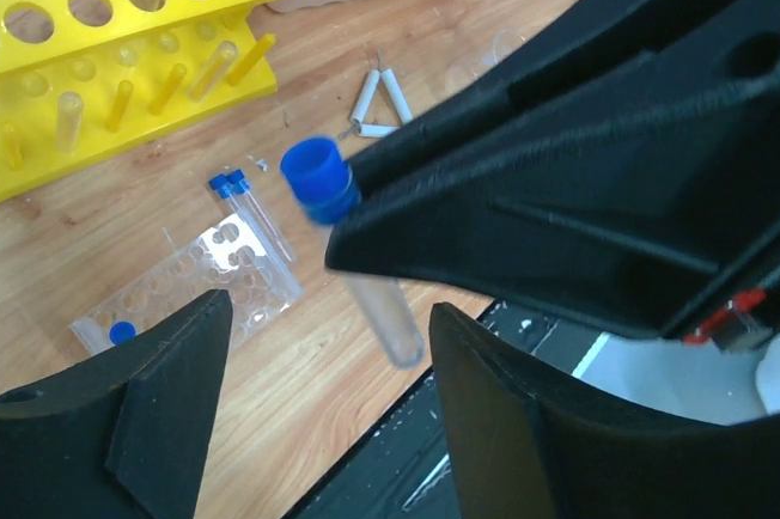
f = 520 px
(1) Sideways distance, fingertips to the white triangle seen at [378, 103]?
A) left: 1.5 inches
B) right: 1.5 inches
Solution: B
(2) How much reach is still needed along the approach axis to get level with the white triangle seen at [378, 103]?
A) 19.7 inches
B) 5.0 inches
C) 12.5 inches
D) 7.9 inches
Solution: C
